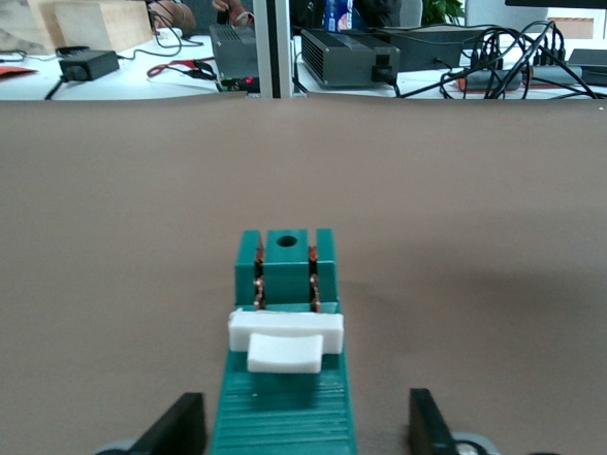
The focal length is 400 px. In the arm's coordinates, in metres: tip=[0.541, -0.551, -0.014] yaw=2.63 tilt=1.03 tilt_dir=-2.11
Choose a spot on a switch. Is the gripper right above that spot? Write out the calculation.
Switch: pixel (284, 412)
Going straight down, the gripper lands at: (308, 403)
Error right in the image ~ -0.005 m
Error up in the image ~ -0.027 m
Image right, in the arm's axes = (cos(yaw), sin(yaw)) = (cos(2.63), sin(2.63)) = (-0.872, 0.490)
Image up, in the arm's axes = (-sin(yaw), cos(yaw)) = (-0.490, -0.872)
Move = error right * image right + error up * image up = -0.005 * (-0.872, 0.490) + (-0.027) * (-0.490, -0.872) = (0.018, 0.021) m
Goal = tip + move = (0.541, -0.551) + (0.018, 0.021) = (0.559, -0.530) m
Distance to move = sqrt(0.018**2 + 0.021**2) = 0.028 m
Lined up (within 0.02 m)? 0.028 >= 0.02, so no
